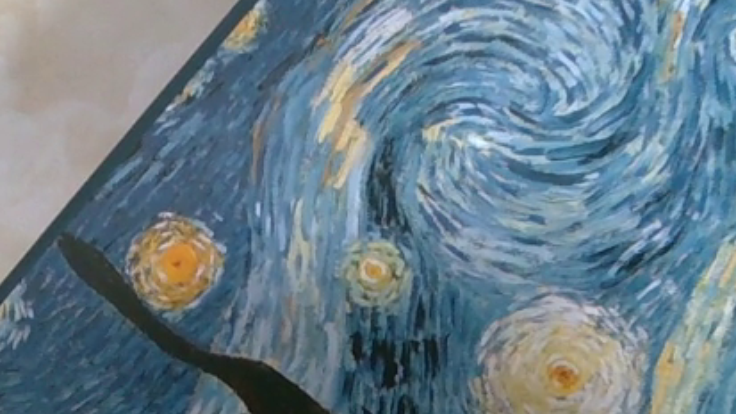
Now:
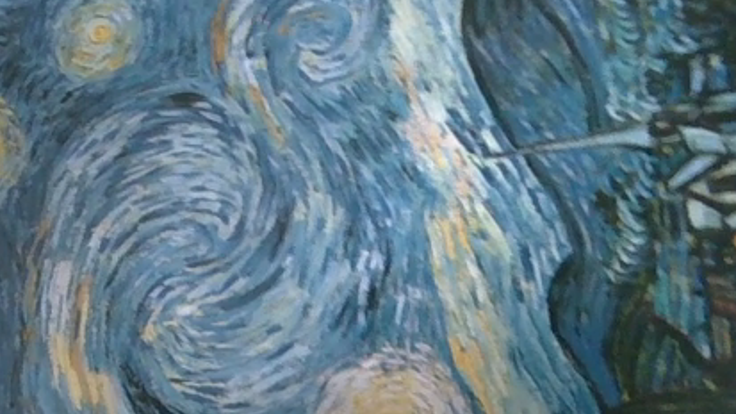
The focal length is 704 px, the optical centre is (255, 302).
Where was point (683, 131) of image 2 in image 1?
out of view
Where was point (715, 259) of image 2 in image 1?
out of view
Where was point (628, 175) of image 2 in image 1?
out of view
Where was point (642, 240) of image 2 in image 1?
out of view
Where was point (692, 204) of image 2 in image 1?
out of view
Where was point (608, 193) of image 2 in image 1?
out of view
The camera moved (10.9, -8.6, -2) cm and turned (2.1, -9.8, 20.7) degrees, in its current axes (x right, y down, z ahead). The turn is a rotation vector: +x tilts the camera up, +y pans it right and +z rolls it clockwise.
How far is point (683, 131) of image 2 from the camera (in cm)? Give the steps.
Same point in image 1: out of view, so can't triangulate
Estimated depth ≈ 9.1 cm
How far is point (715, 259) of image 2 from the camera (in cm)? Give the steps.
Same point in image 1: out of view, so can't triangulate
Estimated depth ≈ 8.9 cm
